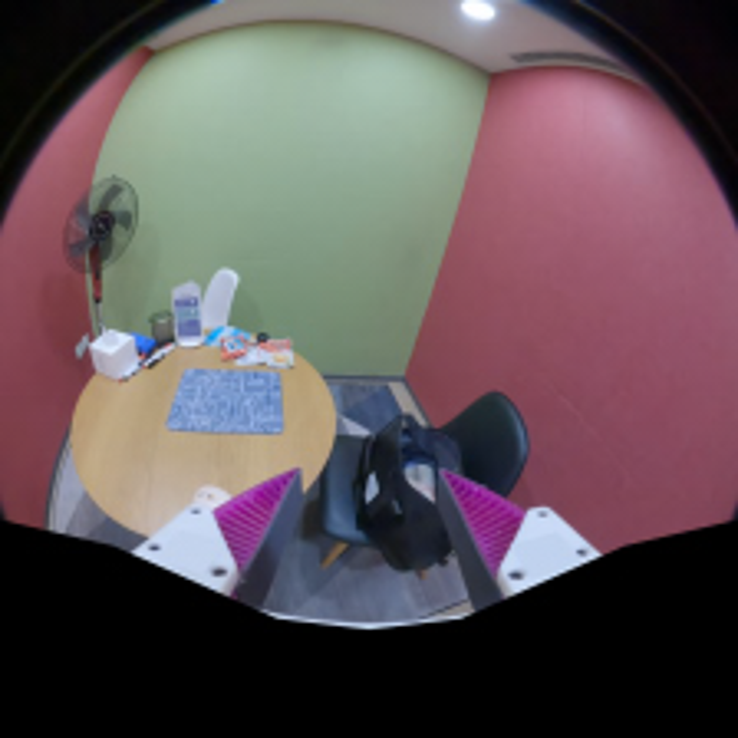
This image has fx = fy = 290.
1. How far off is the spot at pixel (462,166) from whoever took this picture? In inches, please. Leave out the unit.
56.5
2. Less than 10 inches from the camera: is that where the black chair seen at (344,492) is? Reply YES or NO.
NO
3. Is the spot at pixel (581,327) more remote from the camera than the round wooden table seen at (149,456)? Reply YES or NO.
YES
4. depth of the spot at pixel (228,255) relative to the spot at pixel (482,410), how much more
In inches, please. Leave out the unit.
19.7
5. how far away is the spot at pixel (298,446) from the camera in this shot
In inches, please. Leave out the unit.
24.7
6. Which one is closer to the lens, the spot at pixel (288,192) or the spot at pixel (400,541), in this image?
spot at pixel (400,541)
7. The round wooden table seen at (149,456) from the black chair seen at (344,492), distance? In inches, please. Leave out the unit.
23.6
